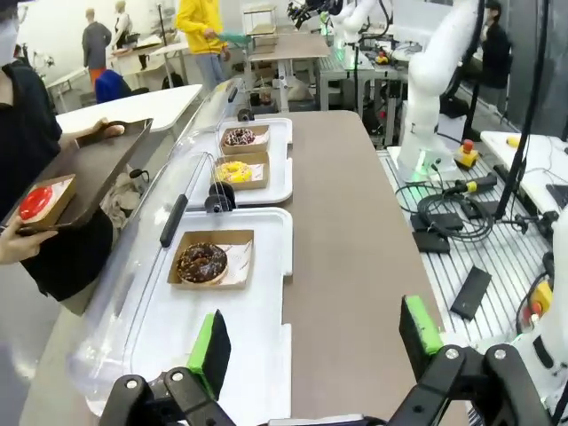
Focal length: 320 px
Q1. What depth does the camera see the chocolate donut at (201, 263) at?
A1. 55.2 centimeters

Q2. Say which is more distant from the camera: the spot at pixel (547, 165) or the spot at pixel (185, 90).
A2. the spot at pixel (185, 90)

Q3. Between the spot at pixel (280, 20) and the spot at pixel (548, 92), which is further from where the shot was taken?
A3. the spot at pixel (280, 20)

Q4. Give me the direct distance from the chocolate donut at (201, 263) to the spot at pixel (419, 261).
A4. 39.7 centimeters

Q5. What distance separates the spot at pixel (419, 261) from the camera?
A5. 56.1 centimeters

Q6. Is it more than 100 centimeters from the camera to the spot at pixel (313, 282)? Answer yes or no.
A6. no

